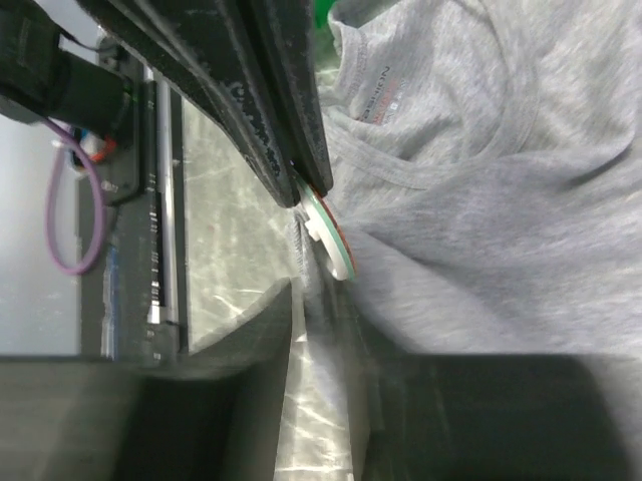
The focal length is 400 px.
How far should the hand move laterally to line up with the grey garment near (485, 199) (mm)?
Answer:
73mm right.
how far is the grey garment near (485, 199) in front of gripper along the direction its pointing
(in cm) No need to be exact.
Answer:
4cm.
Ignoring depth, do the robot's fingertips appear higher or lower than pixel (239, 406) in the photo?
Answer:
Higher.
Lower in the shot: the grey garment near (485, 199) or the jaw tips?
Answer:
The jaw tips.
